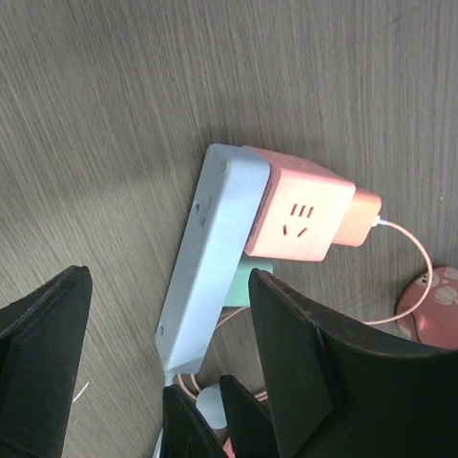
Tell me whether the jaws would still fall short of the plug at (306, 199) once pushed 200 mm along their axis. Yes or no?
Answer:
no
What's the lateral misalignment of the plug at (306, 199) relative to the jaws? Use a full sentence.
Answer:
I need to move sideways to line up with the plug at (306, 199), and the move is 82 mm to the right.
